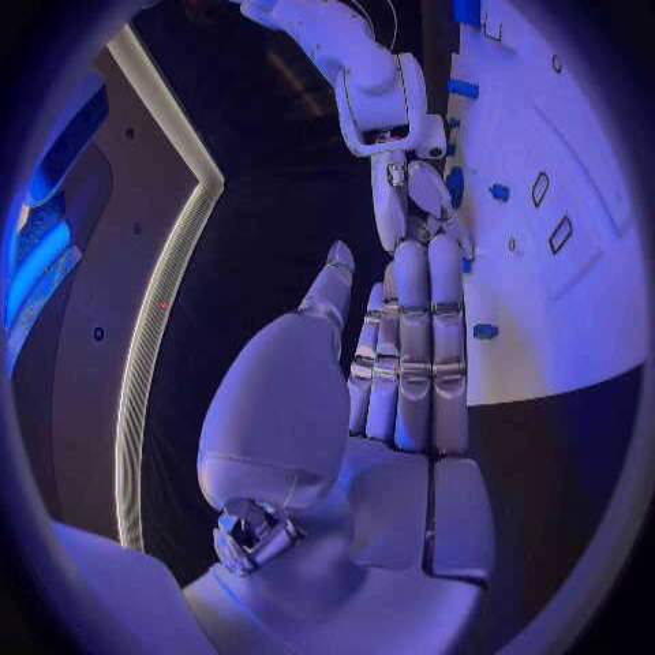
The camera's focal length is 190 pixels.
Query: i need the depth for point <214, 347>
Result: 0.923m
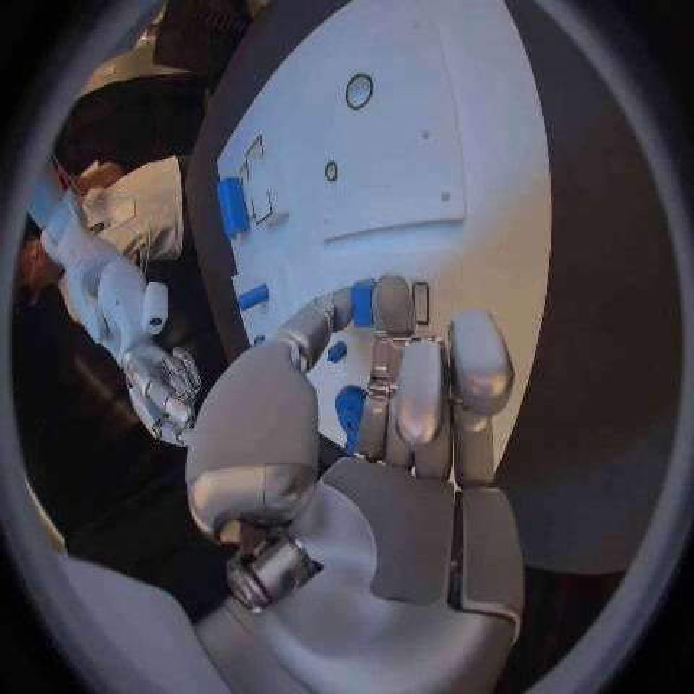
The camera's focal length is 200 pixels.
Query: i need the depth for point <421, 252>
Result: 0.114m
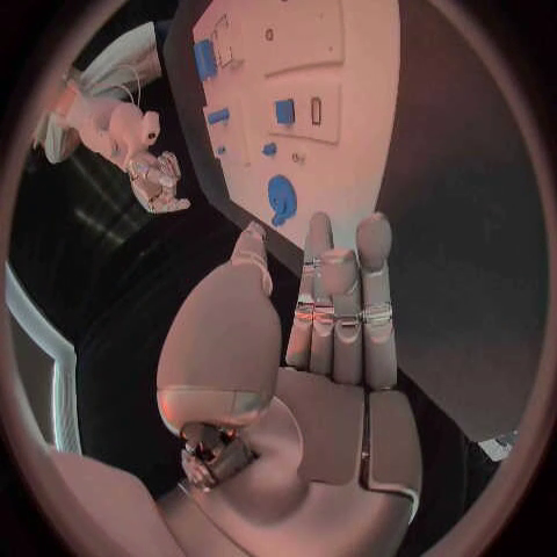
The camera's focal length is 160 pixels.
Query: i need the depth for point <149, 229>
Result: 0.949m
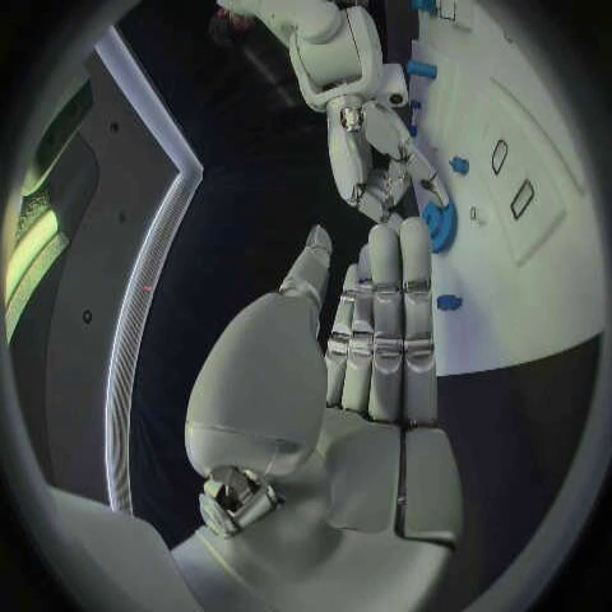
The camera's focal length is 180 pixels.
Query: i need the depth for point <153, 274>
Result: 1.032m
